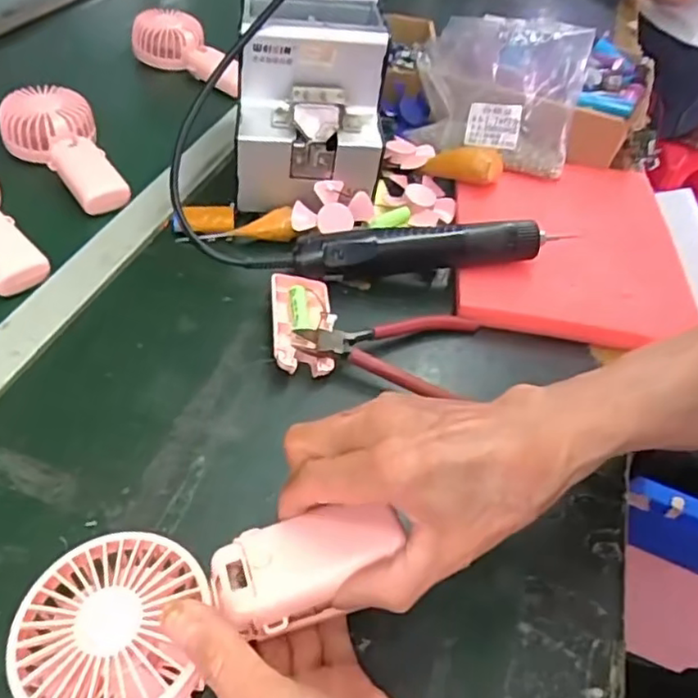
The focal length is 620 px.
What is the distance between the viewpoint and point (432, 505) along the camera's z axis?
10.70 inches

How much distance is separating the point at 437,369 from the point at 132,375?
221mm

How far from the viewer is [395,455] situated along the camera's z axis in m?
0.274

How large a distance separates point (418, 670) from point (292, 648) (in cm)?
6.8

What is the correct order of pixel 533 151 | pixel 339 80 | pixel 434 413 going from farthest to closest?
1. pixel 533 151
2. pixel 339 80
3. pixel 434 413

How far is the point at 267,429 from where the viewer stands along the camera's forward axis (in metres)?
0.409

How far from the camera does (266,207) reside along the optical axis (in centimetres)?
55.4

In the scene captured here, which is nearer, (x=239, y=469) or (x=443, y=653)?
(x=443, y=653)

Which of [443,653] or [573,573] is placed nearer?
[443,653]

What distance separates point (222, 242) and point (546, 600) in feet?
1.171

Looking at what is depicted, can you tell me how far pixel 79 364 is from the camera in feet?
1.361

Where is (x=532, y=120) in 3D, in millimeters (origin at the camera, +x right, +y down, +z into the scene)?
(170, -214, 589)

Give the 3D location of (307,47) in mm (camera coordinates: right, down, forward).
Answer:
(-35, -248, 503)

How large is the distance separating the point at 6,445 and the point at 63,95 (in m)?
0.383

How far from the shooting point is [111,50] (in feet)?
2.806

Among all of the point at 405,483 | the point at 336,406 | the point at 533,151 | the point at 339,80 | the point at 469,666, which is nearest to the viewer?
the point at 405,483

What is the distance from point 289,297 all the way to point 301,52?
0.681ft

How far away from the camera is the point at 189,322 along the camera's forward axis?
462 millimetres

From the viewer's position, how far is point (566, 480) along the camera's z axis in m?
0.291

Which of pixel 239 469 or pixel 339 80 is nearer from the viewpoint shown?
pixel 239 469

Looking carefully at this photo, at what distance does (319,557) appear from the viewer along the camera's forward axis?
0.296 metres

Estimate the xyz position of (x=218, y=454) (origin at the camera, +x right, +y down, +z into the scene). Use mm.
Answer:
(-83, 66, 390)

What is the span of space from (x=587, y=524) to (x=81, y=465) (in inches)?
12.22
